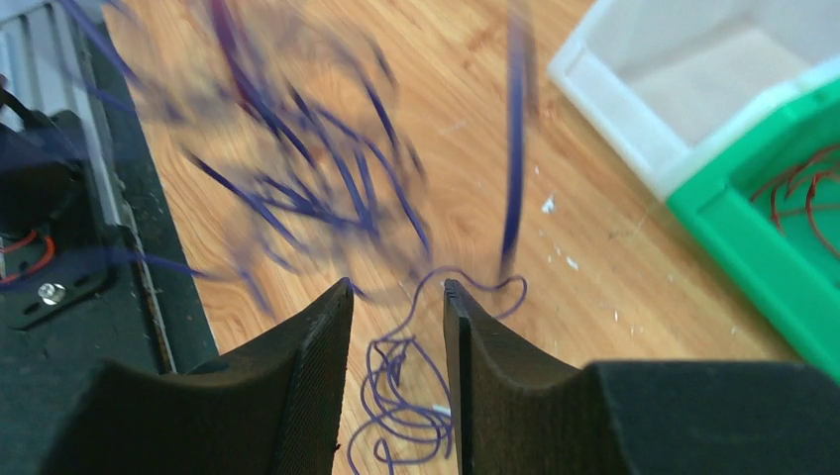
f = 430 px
What's the depth to the white plastic bin at (675, 69)? (Unit: inches) A rough figure will do.
12 in
right shift needed to reach the white plastic bin at (675, 69)? (yes/no)
yes
